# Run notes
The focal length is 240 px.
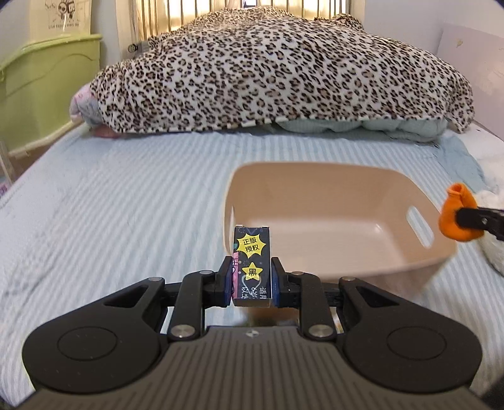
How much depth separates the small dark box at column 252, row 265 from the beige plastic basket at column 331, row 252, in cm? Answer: About 23.2 centimetres.
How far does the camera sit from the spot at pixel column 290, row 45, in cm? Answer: It's 56.0 centimetres away.
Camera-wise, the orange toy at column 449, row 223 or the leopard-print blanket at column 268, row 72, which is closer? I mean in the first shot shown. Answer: That would be the orange toy.
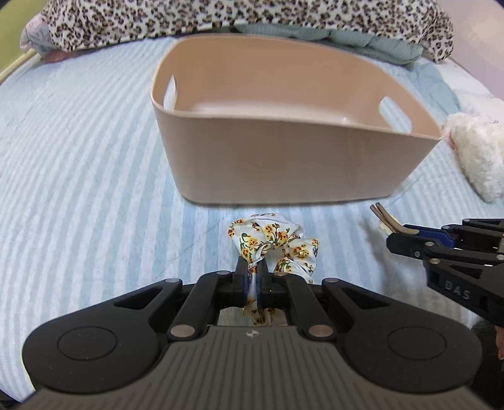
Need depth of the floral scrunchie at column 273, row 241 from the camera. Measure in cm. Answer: Roughly 14.9 centimetres.
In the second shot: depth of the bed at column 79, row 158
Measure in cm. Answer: About 24.9 centimetres.
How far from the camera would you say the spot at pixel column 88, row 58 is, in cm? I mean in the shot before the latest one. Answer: Approximately 85.4 centimetres.
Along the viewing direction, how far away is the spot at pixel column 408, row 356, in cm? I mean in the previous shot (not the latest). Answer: The spot at pixel column 408, row 356 sits about 4.2 centimetres away.
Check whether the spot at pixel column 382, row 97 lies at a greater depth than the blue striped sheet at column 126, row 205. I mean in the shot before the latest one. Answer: yep
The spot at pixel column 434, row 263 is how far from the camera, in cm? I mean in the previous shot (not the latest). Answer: It's about 19.8 centimetres away.
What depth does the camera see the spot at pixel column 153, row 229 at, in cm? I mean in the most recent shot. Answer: Around 21.4 centimetres.
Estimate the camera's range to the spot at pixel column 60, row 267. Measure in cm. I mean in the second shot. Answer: About 17.5 centimetres from the camera.
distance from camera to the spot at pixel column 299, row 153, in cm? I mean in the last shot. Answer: I'd estimate 17.4 centimetres.
